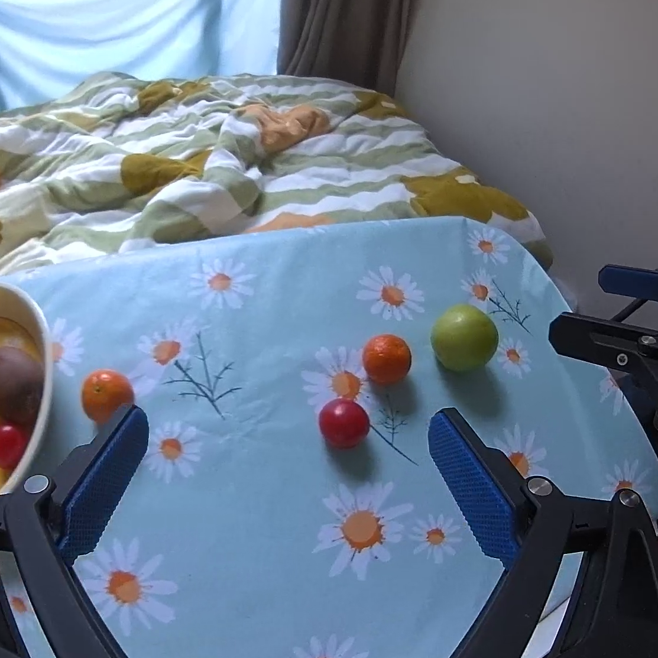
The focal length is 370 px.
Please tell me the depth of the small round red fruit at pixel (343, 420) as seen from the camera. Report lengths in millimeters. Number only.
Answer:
216
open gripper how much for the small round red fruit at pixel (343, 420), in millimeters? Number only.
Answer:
31
